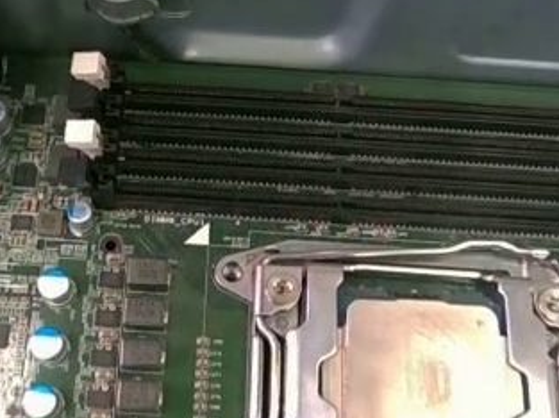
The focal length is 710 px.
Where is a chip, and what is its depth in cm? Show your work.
Pixel: (143, 352)
Endpoints: (120, 353), (165, 353)
Size in pixels = 165 − 120 = 45 px
True size ≈ 1.1 cm
Depth = focal length × true size / size in pixels = 710 × 1.1 / 45 = 17.4 cm
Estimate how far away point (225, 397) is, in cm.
17.5
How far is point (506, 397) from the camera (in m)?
0.17
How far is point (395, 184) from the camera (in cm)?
19.1
